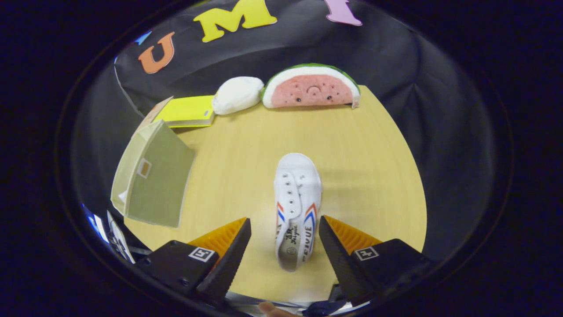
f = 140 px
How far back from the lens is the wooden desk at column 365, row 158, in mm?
The wooden desk at column 365, row 158 sits about 291 mm away.
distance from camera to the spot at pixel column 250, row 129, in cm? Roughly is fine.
40 cm or so.
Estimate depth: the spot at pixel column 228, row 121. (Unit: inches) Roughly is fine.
Around 17 in.
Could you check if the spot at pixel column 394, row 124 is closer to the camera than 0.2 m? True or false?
false
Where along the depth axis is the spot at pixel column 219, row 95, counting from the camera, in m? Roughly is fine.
Around 0.37 m.
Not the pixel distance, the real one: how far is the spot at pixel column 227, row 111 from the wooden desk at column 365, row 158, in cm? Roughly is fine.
Around 42 cm, point to point.
